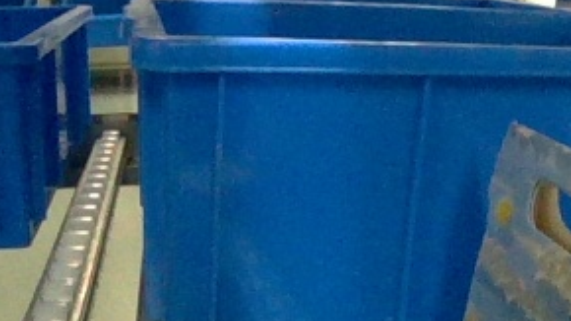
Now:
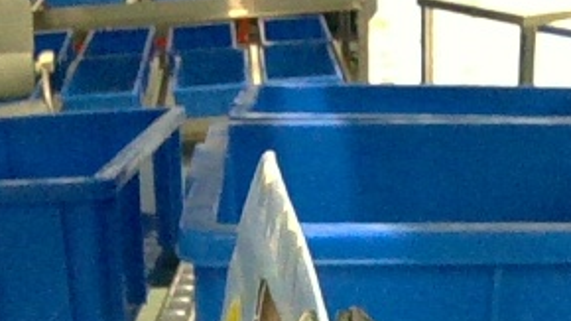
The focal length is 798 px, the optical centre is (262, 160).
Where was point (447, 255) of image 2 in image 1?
[385, 64]
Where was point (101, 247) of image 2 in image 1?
[21, 116]
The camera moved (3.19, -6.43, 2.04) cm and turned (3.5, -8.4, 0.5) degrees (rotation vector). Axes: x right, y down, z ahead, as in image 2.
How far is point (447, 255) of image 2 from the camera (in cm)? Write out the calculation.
In image 1: (385, 64)
Lens distortion: small
Corrected for the turn = (385, 64) rotated by (-3.5, 8.4, -0.5) degrees = (507, 109)
Shift in y = 109 - 255 = -146 px
Pixels from centre = 109 - 160 = -51 px
Depth = (focal length · move down - pixels from centre · move ahead) / shift = (798 · (-6.43) - (-51) · 2.04) / (-146) = (-5131.14 - (-104.04)) / (-146) = -5027.1 / (-146) = 34.4 cm
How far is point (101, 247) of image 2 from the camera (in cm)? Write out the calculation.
In image 1: (21, 116)
Lens distortion: small
Corrected for the turn = (21, 116) rotated by (-3.5, 8.4, -0.5) degrees = (144, 167)
Shift in y = 167 - 247 = -80 px
Pixels from centre = 167 - 160 = 7 px
Depth = (focal length · move down - pixels from centre · move ahead) / shift = (798 · (-6.43) - 7 · 2.04) / (-80) = (-5131.14 - 14.28) / (-80) = -5145.42 / (-80) = 64.3 cm
